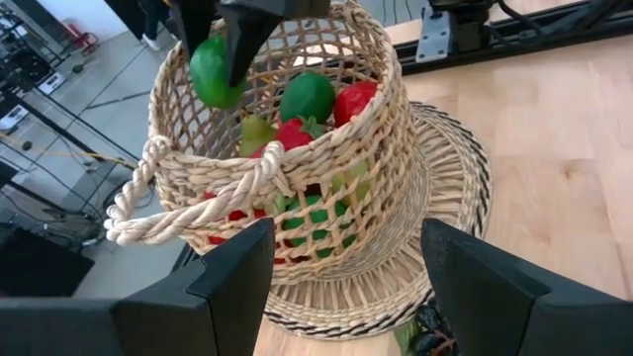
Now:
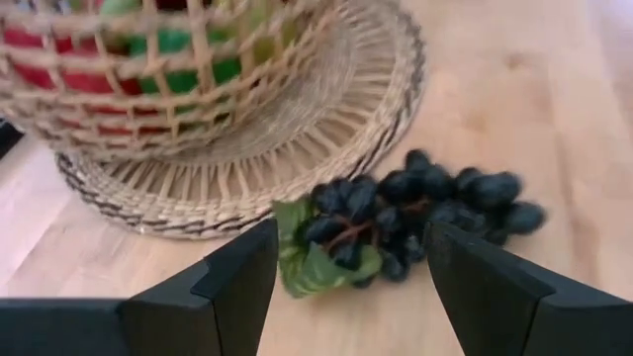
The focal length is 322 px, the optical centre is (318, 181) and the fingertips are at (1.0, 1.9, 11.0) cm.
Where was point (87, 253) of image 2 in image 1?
[265, 350]
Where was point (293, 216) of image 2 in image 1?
[406, 333]
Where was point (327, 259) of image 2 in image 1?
out of view
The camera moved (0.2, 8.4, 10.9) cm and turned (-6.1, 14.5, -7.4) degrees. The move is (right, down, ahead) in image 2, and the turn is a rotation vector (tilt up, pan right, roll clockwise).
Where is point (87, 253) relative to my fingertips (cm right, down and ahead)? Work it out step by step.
Same point in image 1: (265, 350)
Lens distortion: small
Corrected for the turn = (265, 350) rotated by (6.1, -14.5, 7.4) degrees = (160, 307)
Shift in x = 160 - 87 = 73 px
Pixels from centre = 160 - 318 = -158 px
Depth = (focal length * move right - pixels from centre * move ahead) / shift = (322 * 0.2 - (-158) * 10.9) / 73 = (64.4 - (-1722.2)) / 73 = 1786.6 / 73 = 24.5 cm
Right of the camera: about -17.9 cm
Down from the camera: about 5.6 cm
From the fingertips = (right, down, depth) - fingertips = (-17.9, 5.6, 24.5) - (1.0, 1.9, 11.0) = (-18.9, 3.7, 13.5) cm
Between the fingers? no
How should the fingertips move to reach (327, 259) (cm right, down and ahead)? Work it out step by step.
Same point in image 1: out of view, so can't triangulate
Depth: about 16.1 cm
Right of the camera = (x - centre x) * depth / focal length = (327 - 318) * 16.1 / 322 = 0.5 cm
Down from the camera = (y - centre y) * depth / focal length = (259 - 181) * 16.1 / 322 = 3.9 cm
From the fingertips = (right, down, depth) - fingertips = (0.5, 3.9, 16.1) - (1.0, 1.9, 11.0) = (-0.5, 2.0, 5.1) cm
Between the fingers? no
